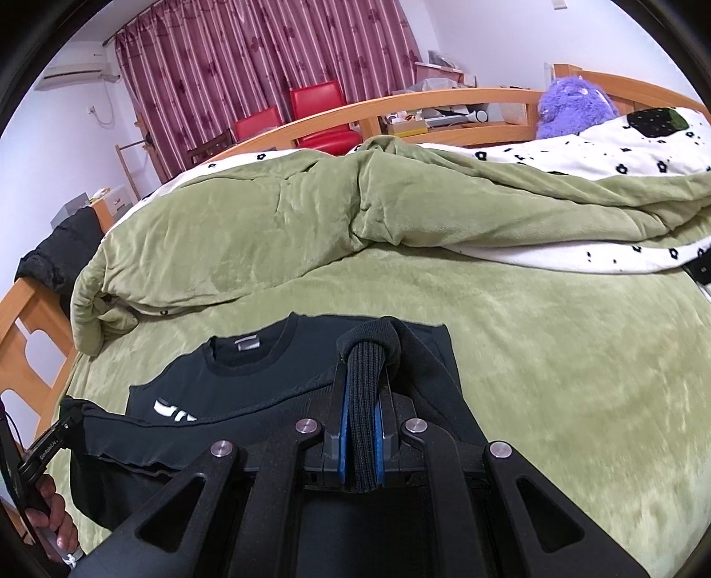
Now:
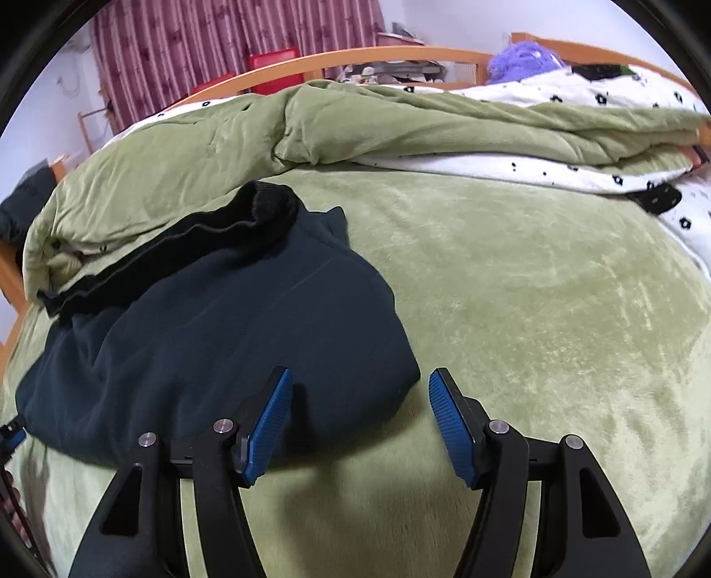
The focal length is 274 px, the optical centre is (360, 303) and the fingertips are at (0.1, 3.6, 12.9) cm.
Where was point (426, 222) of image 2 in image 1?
[523, 343]
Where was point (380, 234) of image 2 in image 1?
[484, 357]
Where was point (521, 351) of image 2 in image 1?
[589, 472]
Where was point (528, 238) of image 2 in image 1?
[603, 354]
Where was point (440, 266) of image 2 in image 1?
[536, 397]
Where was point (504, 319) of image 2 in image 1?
[582, 446]
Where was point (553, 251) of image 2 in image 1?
[621, 365]
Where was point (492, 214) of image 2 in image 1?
[574, 325]
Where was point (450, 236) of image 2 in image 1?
[543, 359]
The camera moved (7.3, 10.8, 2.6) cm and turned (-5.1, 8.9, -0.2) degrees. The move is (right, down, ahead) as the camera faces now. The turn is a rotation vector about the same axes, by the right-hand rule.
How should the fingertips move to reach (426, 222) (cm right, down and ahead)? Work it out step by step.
Same point in image 1: (523, 343)
Lens distortion: too large to triangulate
Depth by eye ≈ 28.5 cm
Right of the camera ≈ 7.2 cm
Down from the camera ≈ -8.8 cm
From the fingertips = (right, down, depth) - fingertips = (7.2, -8.8, 28.5) - (0.1, 3.6, 12.9) = (7.1, -12.4, 15.6) cm
Between the fingers? no
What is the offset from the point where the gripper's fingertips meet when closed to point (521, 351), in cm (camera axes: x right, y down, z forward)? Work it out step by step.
Same point in image 1: (589, 472)
Lens distortion: too large to triangulate
Depth by eye ≈ 16.7 cm
Right of the camera ≈ 11.3 cm
Down from the camera ≈ 3.4 cm
From the fingertips = (right, down, depth) - fingertips = (11.3, 3.4, 16.7) - (0.1, 3.6, 12.9) = (11.2, -0.2, 3.8) cm
Between the fingers? no
